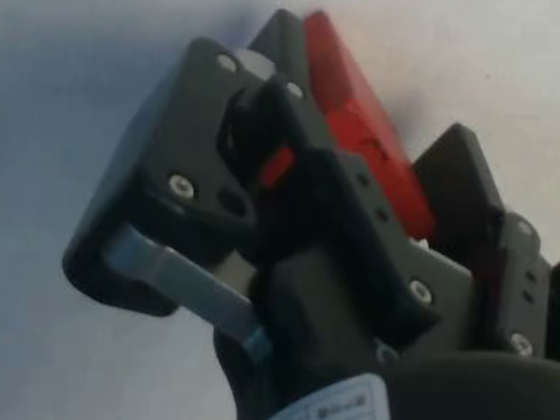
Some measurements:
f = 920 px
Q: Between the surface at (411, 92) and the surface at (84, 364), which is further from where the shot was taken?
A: the surface at (84, 364)
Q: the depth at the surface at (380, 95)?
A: 0.274 meters
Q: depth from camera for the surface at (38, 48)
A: 0.250 meters
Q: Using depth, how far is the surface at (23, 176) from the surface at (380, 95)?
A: 0.108 meters
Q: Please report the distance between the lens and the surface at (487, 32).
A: 0.266 meters
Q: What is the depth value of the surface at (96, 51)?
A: 0.253 meters
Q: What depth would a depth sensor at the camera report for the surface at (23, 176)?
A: 0.273 meters
